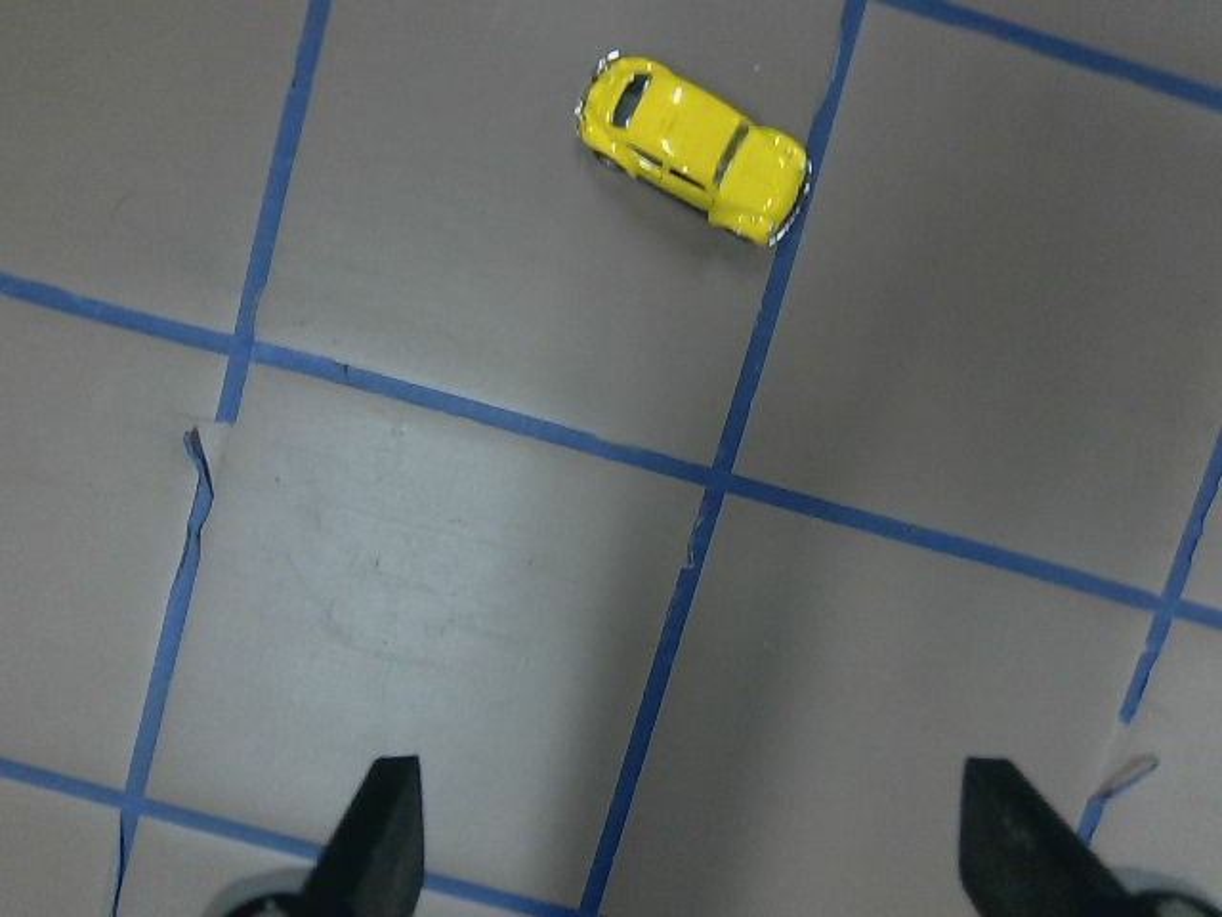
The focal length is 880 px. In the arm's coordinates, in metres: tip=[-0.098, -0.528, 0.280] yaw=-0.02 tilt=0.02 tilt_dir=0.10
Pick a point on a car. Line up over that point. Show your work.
Car: pixel (652, 125)
Spot straight below the gripper: (628, 518)
Gap right in the image ≈ 0.010 m
Gap up in the image ≈ 0.183 m
Image right, in the arm's axes = (cos(yaw), sin(yaw)) = (cos(-0.02), sin(-0.02)) = (1.000, -0.020)
Image up, in the arm's axes = (-sin(yaw), cos(yaw)) = (0.020, 1.000)
Move = gap right * image right + gap up * image up = 0.010 * (1.000, -0.020) + 0.183 * (0.020, 1.000) = (0.014, 0.183) m
New position = tip + move = (-0.098, -0.528) + (0.014, 0.183) = (-0.084, -0.345) m
Length of the move = sqrt(0.014^2 + 0.183^2) = 0.184 m
Lined up to begin with (within 0.02 m)? 0.184 >= 0.02, so no
